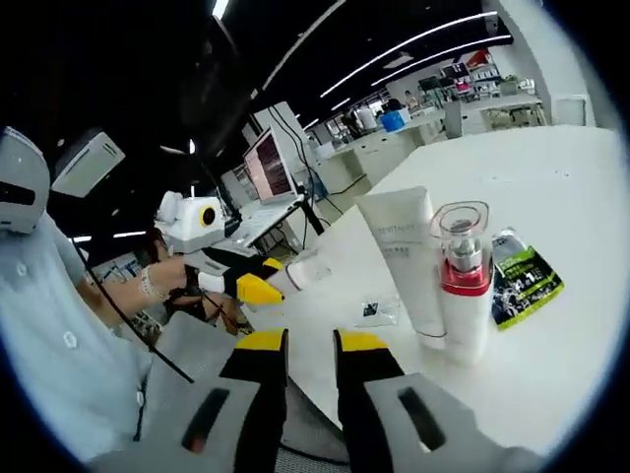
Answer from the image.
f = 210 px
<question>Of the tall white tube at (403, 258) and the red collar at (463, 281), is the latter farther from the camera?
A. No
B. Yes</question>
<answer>A</answer>
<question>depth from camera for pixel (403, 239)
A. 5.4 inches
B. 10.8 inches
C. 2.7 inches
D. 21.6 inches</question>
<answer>A</answer>
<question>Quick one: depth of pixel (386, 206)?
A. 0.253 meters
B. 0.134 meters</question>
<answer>B</answer>
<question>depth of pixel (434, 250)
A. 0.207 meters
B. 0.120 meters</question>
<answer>B</answer>
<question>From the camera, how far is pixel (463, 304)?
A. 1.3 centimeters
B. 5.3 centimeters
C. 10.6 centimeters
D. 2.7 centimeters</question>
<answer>C</answer>
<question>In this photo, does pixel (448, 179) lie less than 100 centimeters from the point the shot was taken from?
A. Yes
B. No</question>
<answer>A</answer>
